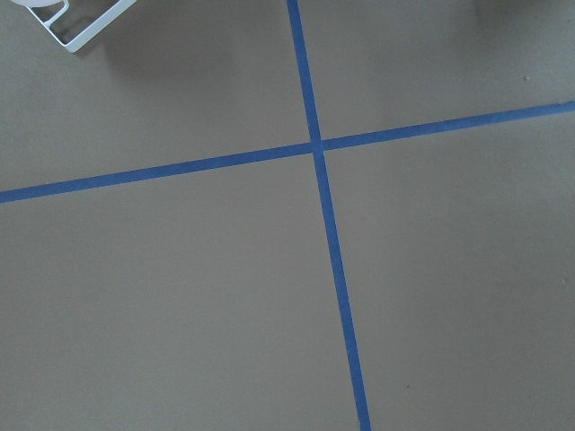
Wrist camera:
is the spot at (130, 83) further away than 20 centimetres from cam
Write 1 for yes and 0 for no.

1

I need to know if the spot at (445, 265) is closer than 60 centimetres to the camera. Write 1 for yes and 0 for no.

1

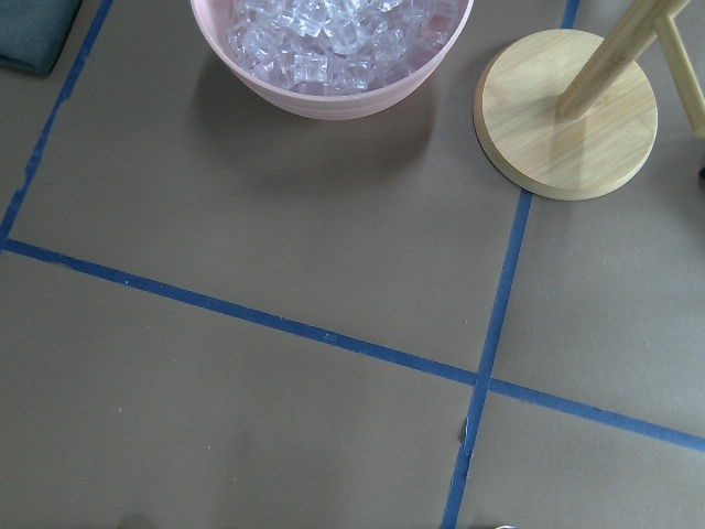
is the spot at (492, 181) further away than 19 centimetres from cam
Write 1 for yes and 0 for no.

1

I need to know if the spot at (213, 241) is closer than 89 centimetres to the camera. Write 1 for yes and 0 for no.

1

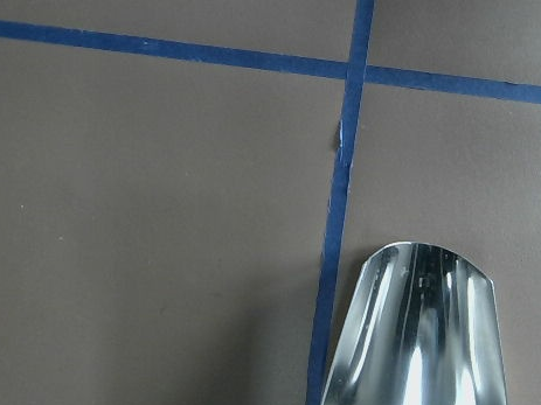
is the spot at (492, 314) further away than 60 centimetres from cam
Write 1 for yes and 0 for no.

0

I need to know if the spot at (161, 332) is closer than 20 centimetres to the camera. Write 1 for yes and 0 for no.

0

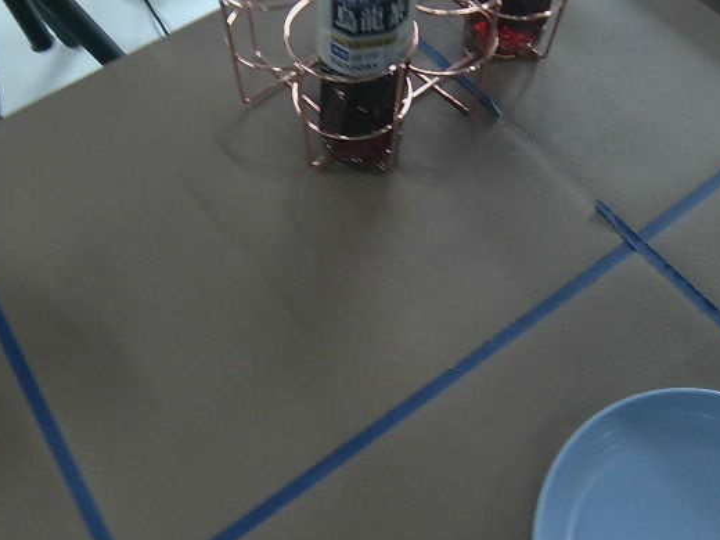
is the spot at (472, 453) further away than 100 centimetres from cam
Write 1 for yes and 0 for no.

0

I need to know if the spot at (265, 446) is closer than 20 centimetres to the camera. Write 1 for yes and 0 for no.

0

